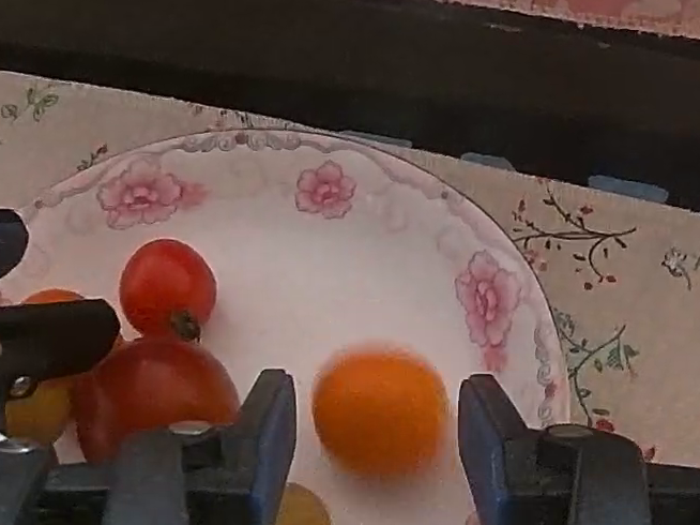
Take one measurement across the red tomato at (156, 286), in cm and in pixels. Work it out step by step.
Actual span ≈ 2.8 cm
Edge pixels: (120, 282), (217, 294)
Apparent span = √((217 − 120)² + (294 − 282)²) = 98 px
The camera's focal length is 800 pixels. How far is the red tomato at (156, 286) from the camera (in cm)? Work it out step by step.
Distance = focal length × actual span / apparent span = 800 × 2.8 / 98 = 22.9 cm
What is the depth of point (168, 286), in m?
0.218
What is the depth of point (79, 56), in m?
0.324
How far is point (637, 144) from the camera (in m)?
0.260
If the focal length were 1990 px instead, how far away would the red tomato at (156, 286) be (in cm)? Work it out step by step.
Distance = focal length × actual span / apparent span = 1990 × 2.8 / 98 = 56.9 cm
